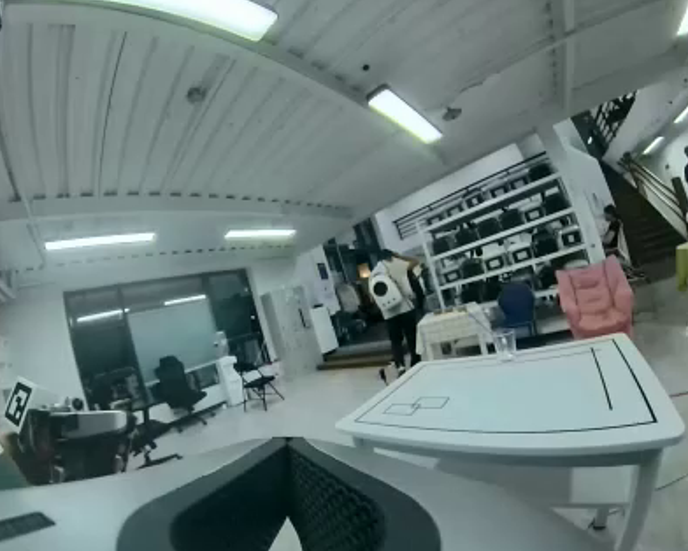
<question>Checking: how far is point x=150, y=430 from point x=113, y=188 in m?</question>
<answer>2.49 m.</answer>
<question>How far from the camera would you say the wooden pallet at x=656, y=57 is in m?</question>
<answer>Not in view.</answer>
